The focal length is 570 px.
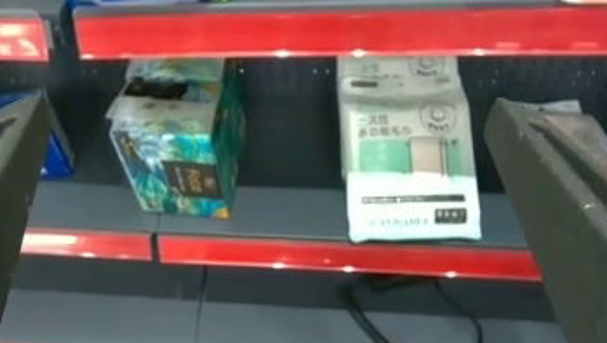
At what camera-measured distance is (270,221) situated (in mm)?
811

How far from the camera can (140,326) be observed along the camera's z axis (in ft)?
3.424

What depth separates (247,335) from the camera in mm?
1062

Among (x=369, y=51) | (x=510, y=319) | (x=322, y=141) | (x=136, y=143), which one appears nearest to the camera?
(x=369, y=51)

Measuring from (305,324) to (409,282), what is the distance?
0.727 ft

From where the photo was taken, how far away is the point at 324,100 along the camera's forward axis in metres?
0.974

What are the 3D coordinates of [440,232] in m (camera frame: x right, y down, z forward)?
(0.177, 0.079, 0.788)

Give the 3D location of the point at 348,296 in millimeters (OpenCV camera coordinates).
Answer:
(81, 237, 1121)

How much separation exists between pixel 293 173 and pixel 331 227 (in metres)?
0.112

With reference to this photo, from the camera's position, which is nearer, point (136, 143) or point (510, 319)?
point (136, 143)

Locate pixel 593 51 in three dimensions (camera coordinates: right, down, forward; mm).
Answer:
(246, -104, 519)

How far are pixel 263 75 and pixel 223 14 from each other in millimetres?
460

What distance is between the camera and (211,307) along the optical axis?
1078 mm

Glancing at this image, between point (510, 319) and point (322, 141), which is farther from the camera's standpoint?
point (510, 319)

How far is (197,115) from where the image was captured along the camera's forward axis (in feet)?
2.232

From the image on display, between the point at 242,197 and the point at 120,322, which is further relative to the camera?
the point at 120,322

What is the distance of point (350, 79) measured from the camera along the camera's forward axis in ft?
2.791

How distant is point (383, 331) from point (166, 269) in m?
0.427

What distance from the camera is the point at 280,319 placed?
42.78 inches

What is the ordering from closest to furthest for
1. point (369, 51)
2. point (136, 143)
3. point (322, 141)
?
point (369, 51) < point (136, 143) < point (322, 141)

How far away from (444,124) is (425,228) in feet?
0.484

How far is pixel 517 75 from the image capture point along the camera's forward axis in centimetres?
95.4

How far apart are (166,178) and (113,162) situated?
6.57 inches
